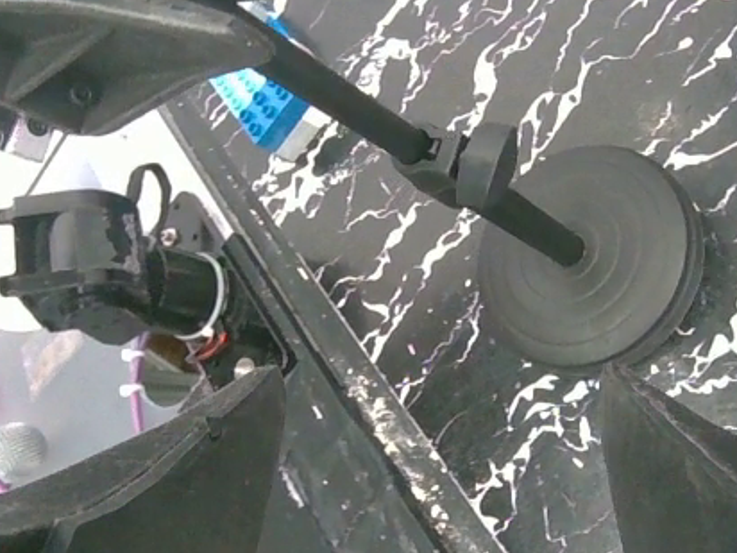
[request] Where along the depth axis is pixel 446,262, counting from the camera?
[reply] Its depth is about 424 mm.
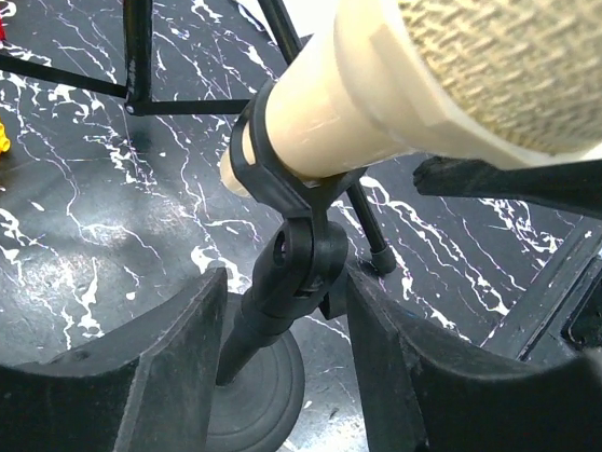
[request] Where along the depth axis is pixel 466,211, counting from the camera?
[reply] Its depth is about 431 mm.
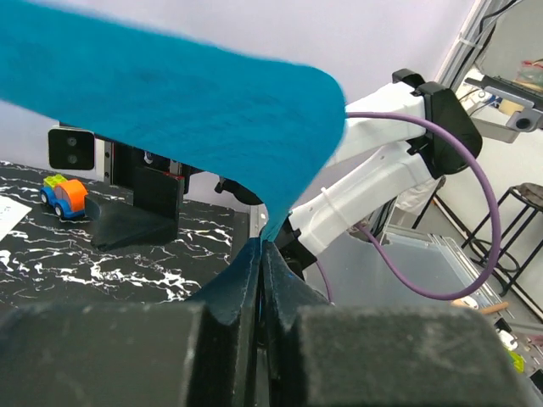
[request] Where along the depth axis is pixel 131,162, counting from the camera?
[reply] Its depth is about 320 mm.
